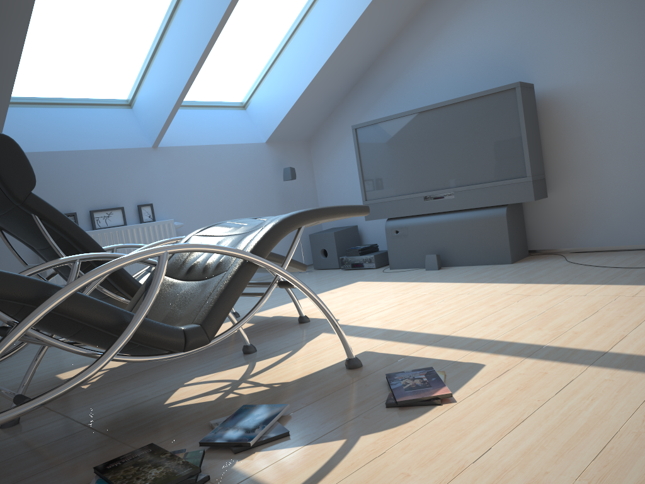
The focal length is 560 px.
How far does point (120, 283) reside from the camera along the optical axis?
9.17 feet

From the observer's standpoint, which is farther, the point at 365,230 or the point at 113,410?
the point at 365,230

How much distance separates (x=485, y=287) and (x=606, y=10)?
2.37 meters

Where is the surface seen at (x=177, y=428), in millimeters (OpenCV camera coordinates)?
(-525, 678, 2029)

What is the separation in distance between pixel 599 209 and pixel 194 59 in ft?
11.5

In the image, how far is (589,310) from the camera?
9.17 ft

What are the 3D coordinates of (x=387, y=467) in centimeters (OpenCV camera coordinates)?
(18, 61, 150)

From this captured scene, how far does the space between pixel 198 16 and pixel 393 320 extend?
115 inches

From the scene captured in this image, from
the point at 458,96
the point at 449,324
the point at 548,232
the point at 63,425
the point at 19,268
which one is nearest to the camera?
the point at 63,425

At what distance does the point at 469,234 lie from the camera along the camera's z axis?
4831 mm

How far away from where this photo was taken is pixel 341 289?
15.3ft

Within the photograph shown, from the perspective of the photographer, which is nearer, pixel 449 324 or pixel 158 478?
pixel 158 478

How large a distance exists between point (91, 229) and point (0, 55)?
1.66 m

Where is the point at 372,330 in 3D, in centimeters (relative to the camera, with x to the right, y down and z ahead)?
(27, 49, 307)

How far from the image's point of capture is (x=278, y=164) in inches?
251

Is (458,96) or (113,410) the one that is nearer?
(113,410)

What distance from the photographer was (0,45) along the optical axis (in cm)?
354

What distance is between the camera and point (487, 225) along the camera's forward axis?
472 centimetres

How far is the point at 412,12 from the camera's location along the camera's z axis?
5.41 m

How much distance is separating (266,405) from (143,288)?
2.80 feet

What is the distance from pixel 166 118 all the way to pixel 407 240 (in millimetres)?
2468

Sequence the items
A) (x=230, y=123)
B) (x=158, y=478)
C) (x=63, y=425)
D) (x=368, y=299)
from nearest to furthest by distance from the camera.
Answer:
(x=158, y=478), (x=63, y=425), (x=368, y=299), (x=230, y=123)

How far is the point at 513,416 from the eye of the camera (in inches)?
66.9
